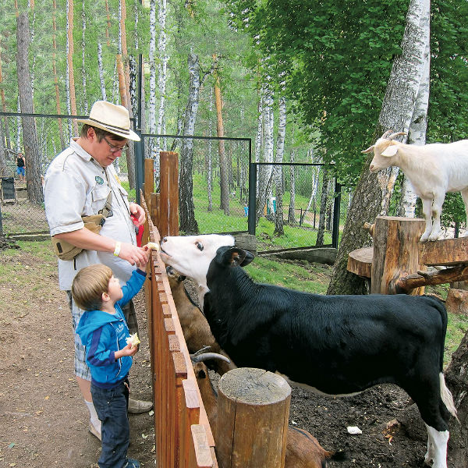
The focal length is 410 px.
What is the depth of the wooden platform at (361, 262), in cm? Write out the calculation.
Opposite edges: (368, 247), (368, 278)
Actual size ≈ 30.1 cm
Size in the image = 278 - 247 = 31 px
Distance = focal length · actual size / size in the image = 410 · 30.1 / 31 = 398.1 cm
